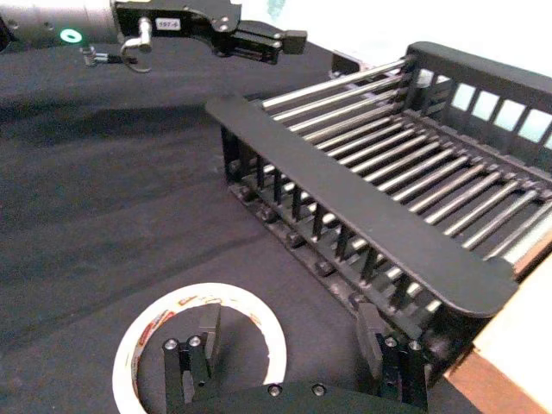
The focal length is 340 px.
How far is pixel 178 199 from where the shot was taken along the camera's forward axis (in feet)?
0.986

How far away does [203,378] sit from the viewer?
14.0 centimetres

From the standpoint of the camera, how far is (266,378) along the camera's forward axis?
17.7cm

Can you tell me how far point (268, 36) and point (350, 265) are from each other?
190 mm

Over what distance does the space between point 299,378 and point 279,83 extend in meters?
0.418

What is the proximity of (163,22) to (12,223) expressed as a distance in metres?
0.207

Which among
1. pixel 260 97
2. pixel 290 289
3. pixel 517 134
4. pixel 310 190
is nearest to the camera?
pixel 310 190

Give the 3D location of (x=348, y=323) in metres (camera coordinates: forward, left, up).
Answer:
(0.211, -0.044, -0.070)

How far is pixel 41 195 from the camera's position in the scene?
1.004 feet

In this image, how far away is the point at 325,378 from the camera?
0.611 feet

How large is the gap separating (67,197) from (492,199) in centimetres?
37.2

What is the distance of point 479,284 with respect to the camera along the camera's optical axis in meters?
0.127

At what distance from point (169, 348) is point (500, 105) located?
0.332m

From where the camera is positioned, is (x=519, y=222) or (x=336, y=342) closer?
(x=336, y=342)

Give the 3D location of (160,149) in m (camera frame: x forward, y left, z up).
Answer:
(0.363, 0.125, 0.067)

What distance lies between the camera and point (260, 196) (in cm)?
27.2

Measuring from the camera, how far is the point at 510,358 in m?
0.191

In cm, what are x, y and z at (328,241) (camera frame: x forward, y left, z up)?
(23.2, -3.4, -2.0)

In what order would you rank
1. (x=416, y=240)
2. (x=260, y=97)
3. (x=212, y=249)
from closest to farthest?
(x=416, y=240) → (x=212, y=249) → (x=260, y=97)

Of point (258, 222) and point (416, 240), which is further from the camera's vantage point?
point (258, 222)

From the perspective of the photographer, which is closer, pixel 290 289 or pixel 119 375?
pixel 119 375

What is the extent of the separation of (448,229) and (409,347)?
0.143m

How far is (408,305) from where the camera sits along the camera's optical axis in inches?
7.79
